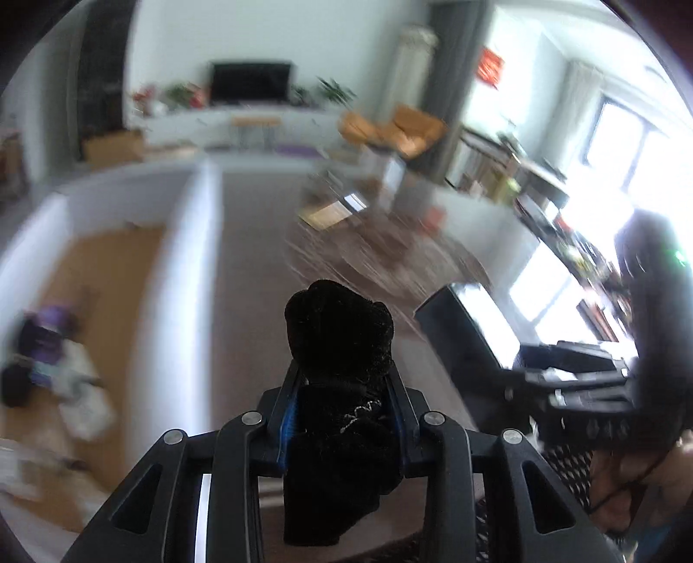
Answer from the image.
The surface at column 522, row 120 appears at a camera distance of 204.5 cm.
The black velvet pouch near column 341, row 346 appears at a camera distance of 11.0 cm.
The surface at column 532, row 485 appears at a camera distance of 4.4 cm.
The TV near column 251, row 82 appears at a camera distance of 191.7 cm.
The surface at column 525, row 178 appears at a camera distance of 211.0 cm.
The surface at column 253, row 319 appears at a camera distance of 29.3 cm.
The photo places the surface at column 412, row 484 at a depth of 19.6 cm.
